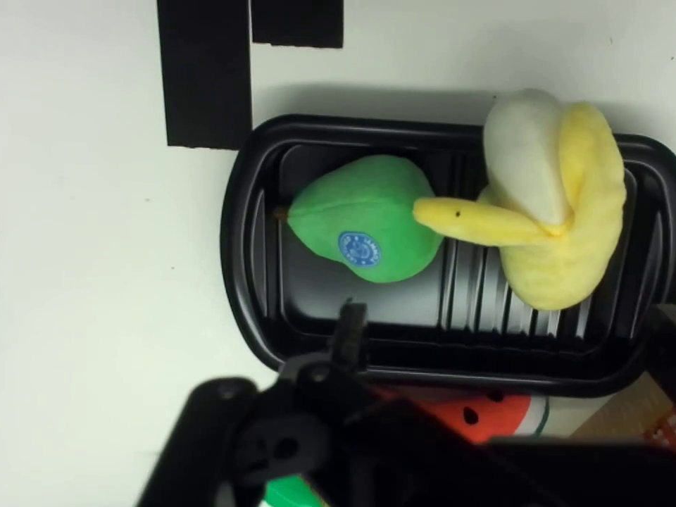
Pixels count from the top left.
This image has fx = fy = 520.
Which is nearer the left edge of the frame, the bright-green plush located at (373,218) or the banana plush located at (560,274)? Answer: the bright-green plush
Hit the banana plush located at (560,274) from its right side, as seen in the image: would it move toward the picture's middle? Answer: yes
